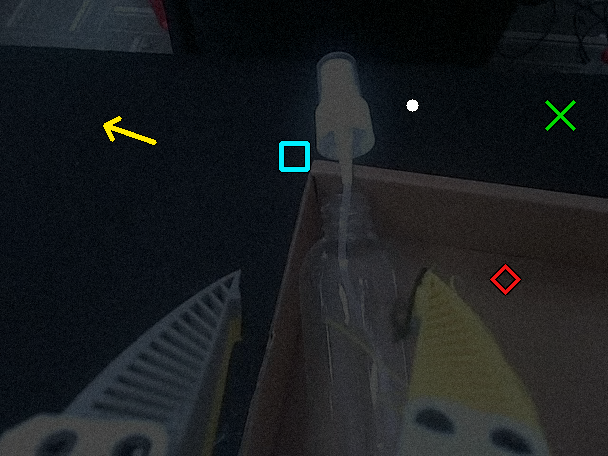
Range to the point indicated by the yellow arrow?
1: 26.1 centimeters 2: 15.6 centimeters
1

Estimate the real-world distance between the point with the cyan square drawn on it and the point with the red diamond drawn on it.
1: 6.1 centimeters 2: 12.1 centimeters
2

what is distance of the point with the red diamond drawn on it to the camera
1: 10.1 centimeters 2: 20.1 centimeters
2

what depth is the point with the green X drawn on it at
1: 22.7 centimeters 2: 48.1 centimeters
1

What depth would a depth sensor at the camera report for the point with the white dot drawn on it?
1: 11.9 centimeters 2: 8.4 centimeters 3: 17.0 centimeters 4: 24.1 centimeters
4

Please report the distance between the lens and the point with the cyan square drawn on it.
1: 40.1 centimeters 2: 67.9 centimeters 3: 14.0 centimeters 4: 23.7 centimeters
4

